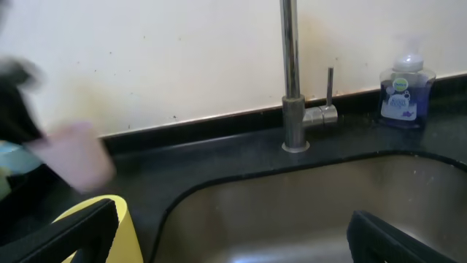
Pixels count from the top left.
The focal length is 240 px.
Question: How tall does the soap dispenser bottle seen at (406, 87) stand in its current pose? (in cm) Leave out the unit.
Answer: 12.4

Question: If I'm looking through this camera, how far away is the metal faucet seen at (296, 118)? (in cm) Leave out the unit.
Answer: 40.8

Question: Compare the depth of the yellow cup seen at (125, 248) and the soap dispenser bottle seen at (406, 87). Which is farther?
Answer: soap dispenser bottle

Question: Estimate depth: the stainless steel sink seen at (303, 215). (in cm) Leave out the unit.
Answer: 43.2

